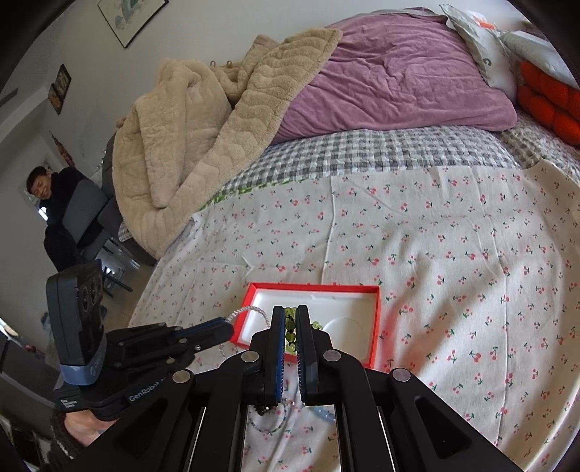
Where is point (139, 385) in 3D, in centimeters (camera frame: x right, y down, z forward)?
(-9.5, 8.1, 9.8)

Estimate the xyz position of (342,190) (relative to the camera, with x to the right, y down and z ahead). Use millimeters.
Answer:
(97, -122, 398)

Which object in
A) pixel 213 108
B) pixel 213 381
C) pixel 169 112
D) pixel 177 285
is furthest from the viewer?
pixel 213 108

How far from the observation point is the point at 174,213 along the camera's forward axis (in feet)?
2.05

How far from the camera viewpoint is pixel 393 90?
43.2cm

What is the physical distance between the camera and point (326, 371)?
0.240 feet

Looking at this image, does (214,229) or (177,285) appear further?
(214,229)

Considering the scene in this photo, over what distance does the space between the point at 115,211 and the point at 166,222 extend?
0.79 m

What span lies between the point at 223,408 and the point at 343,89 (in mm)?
692

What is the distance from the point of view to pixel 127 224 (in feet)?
2.47

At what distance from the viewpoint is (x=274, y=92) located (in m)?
0.53

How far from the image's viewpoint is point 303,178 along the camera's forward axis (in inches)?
18.07

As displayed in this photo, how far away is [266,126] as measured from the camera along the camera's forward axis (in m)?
0.57

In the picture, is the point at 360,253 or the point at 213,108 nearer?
the point at 360,253

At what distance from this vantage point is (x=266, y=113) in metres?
0.56

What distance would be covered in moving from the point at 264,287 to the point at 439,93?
2.124ft

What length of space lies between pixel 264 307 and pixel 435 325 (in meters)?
0.23
